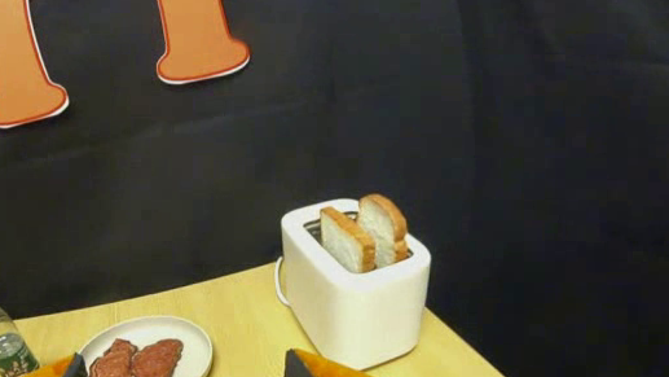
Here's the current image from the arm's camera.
The depth at the spot at pixel (208, 35) is sixty-three centimetres.
The z-distance from the camera to the spot at pixel (8, 0) is forty-five centimetres.
For the spot at pixel (489, 172) versus the spot at pixel (329, 259), the deeper object is the spot at pixel (489, 172).
